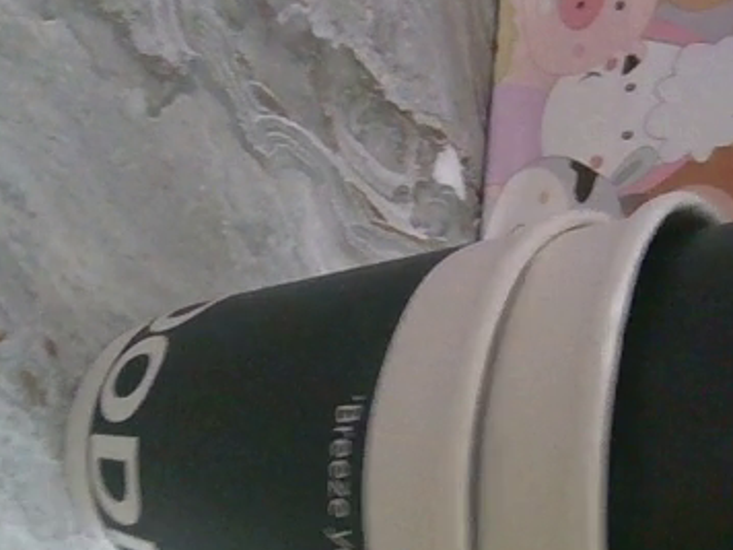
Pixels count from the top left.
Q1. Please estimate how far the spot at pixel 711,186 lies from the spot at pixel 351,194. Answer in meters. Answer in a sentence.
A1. The segment joining the spot at pixel 711,186 and the spot at pixel 351,194 has a length of 0.122 meters.

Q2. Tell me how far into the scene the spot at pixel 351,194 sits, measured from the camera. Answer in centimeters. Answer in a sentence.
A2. Looking through the camera, the spot at pixel 351,194 is about 26.0 centimeters away.

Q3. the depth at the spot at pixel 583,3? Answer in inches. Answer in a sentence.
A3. Measured from the camera, the spot at pixel 583,3 is 12.7 inches away.

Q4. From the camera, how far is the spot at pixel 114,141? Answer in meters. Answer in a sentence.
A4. The estimated depth of the spot at pixel 114,141 from the camera is 0.192 meters.

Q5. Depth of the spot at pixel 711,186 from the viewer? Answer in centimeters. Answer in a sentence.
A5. The distance between the lens and the spot at pixel 711,186 is 27.2 centimeters.

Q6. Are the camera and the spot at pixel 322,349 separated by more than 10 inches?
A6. no

